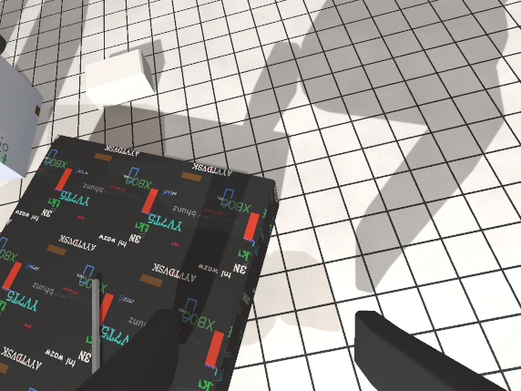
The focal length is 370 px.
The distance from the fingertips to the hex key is 7.1 cm.
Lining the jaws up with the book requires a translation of 5.6 cm left and 2.3 cm up.
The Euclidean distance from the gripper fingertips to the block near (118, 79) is 17.7 cm.
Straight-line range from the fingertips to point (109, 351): 6.5 cm.
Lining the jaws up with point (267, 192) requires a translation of 0.4 cm right and 5.4 cm up.
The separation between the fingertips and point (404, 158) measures 12.3 cm.
